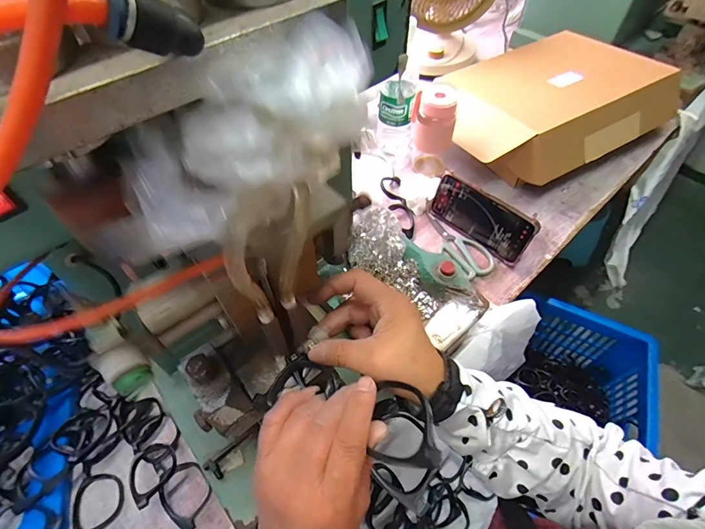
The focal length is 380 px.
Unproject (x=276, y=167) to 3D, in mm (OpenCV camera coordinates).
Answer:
(-26, -33, 129)

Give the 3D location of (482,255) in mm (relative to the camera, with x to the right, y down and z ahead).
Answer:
(204, -14, 597)

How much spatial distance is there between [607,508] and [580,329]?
770mm

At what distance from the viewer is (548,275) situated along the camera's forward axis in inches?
58.65

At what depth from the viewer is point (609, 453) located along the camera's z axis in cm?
30.6

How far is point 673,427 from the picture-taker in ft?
3.679

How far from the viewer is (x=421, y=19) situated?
91.0 cm

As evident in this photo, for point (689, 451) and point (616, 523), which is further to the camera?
point (689, 451)

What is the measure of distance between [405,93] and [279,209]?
1.982 ft

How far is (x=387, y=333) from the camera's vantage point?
0.896 ft

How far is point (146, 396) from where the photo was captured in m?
0.464

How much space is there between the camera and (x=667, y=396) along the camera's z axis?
3.870ft

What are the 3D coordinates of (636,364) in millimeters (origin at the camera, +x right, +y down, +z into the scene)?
(645, 228, 862)

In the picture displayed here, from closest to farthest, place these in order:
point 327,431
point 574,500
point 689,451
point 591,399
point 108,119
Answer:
point 108,119 < point 327,431 < point 574,500 < point 591,399 < point 689,451

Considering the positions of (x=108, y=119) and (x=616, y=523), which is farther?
(x=616, y=523)

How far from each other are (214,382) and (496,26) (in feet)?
4.091

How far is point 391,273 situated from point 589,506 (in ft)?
0.986

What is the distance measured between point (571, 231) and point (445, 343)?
0.342m

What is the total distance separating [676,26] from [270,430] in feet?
3.874

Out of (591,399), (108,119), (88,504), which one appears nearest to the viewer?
(108,119)

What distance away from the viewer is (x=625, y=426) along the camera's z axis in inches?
33.19

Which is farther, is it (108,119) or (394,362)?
(394,362)

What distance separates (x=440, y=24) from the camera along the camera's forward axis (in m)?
0.885
